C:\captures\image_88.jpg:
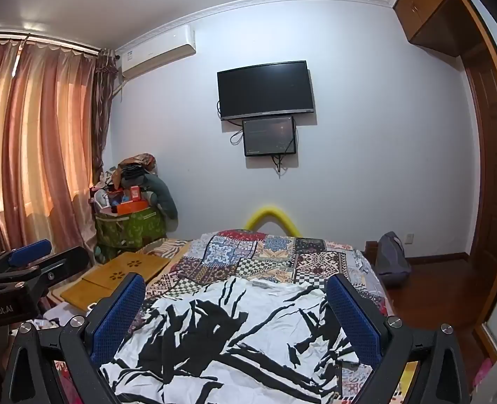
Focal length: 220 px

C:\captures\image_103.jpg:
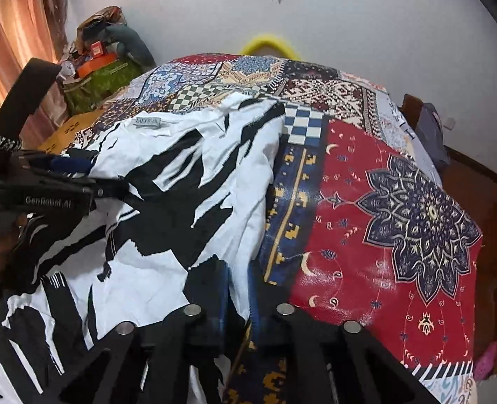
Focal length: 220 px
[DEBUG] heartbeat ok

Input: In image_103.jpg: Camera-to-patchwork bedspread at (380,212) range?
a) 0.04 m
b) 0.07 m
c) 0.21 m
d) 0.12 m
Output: d
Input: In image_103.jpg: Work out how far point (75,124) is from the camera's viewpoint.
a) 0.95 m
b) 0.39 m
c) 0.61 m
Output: c
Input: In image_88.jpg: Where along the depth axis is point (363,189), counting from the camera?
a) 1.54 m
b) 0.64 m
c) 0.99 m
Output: a
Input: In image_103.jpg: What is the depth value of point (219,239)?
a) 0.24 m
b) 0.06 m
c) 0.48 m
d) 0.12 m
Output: d
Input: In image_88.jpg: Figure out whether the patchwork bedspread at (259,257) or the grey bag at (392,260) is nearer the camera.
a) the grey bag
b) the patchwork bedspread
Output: b
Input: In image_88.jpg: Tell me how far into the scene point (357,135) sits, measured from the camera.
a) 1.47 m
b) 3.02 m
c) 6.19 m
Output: a
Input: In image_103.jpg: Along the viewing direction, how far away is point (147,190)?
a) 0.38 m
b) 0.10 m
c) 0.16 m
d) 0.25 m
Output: c
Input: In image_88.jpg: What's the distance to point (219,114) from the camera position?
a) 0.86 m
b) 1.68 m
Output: b
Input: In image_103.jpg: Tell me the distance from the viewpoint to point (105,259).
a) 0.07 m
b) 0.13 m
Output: b
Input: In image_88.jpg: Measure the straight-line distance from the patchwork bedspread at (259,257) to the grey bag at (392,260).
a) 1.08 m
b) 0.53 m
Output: a
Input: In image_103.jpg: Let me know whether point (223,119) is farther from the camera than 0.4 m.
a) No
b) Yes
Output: a
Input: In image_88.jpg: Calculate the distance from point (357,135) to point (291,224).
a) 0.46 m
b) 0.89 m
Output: b
